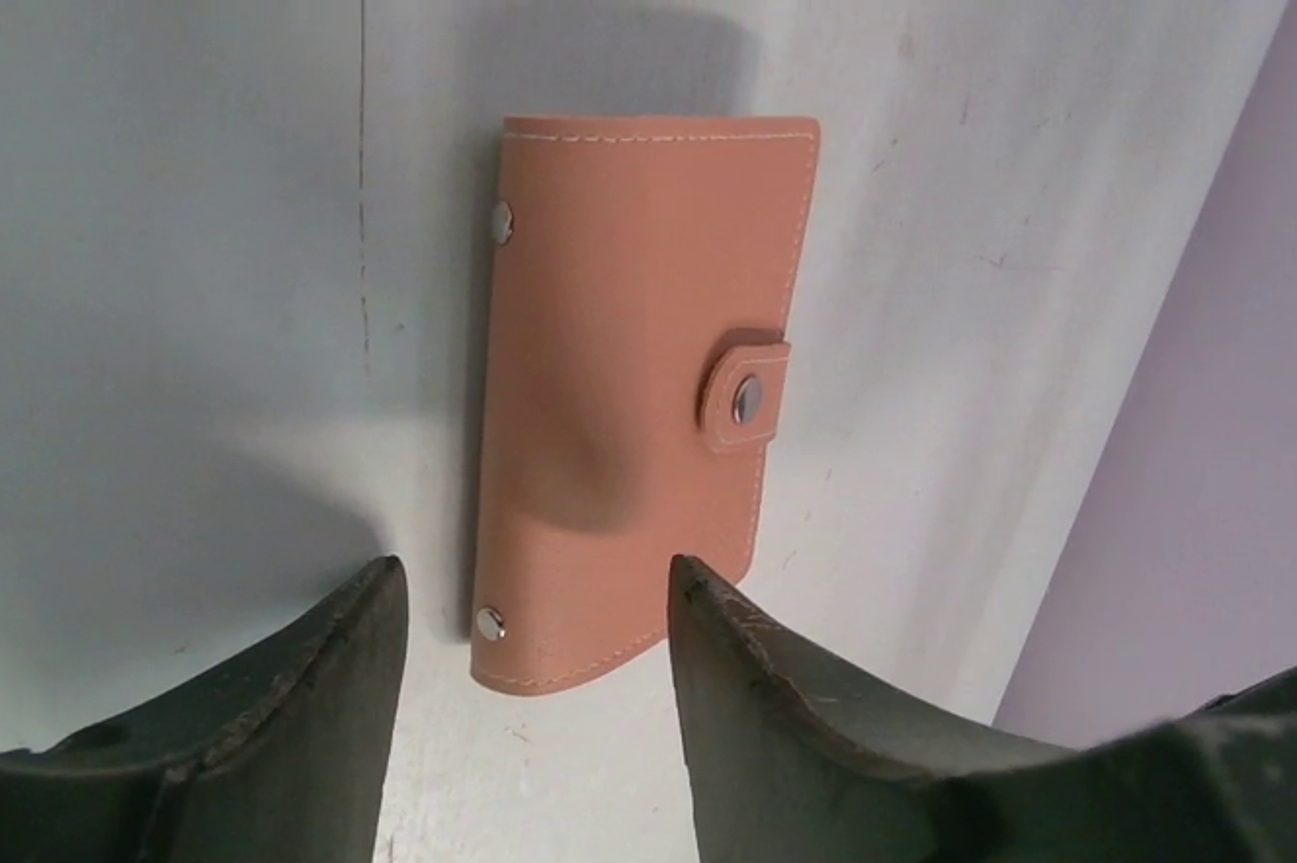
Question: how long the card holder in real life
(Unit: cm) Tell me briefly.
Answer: About 10.4cm.

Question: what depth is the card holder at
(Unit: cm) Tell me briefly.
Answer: Looks like 13.6cm.

